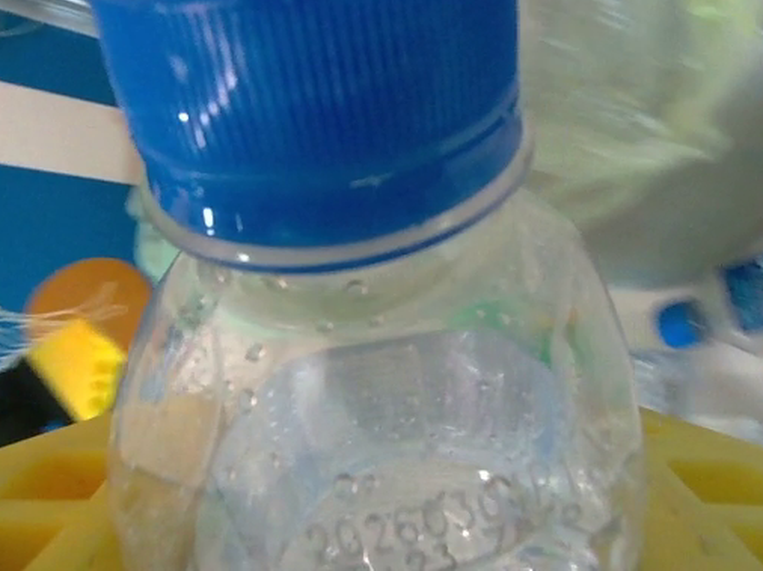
To give the Pocari Sweat bottle at (379,235) more sideways clearance from the blue cap at (680,321), which way should the Pocari Sweat bottle at (379,235) be slid in the image, left or right?
Answer:
left
To bring the camera into contact with one of the blue cap at (680,321) or the Pocari Sweat bottle at (379,235), which needs less travel?
Answer:
the Pocari Sweat bottle
After mirroring the image horizontally, which of the two has the smaller x coordinate, the blue cap at (680,321) or the Pocari Sweat bottle at (379,235)?
Answer:
the blue cap
